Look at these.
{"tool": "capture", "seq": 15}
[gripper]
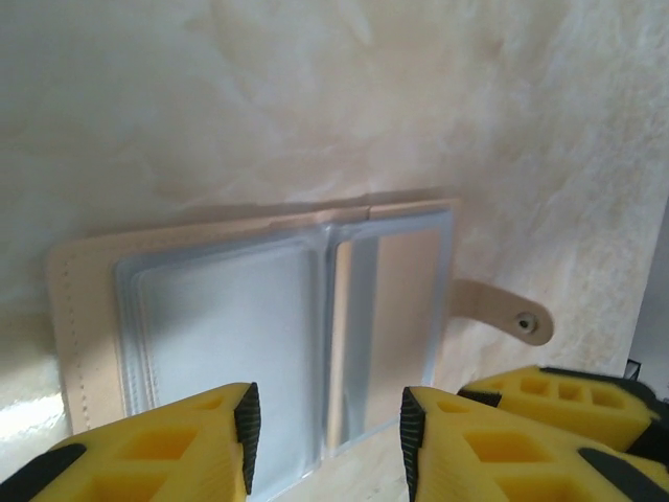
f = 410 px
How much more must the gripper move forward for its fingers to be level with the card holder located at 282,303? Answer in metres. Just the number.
0.051
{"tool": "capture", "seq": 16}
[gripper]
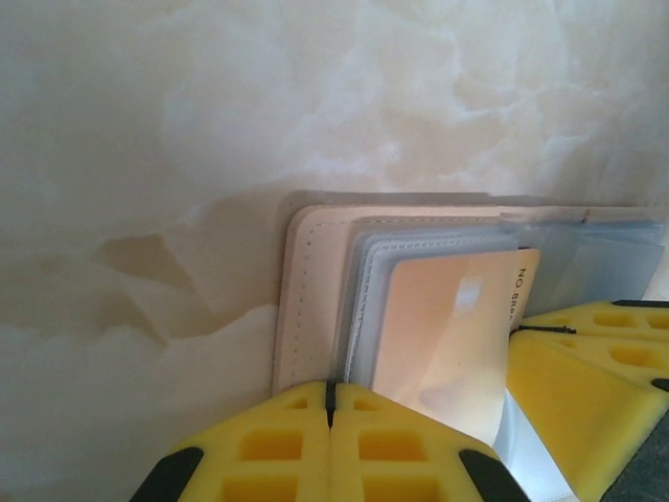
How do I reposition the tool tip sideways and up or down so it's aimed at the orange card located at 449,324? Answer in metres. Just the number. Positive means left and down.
(-0.029, -0.013)
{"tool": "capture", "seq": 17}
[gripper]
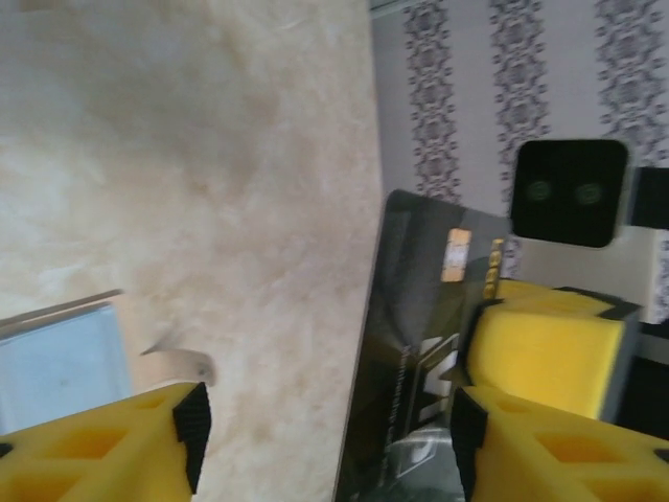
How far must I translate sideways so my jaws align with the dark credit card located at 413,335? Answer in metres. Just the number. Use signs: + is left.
-0.016
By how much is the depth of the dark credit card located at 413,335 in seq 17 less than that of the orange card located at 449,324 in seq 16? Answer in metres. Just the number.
0.021
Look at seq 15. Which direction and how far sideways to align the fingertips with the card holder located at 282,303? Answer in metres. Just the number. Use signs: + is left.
0.017
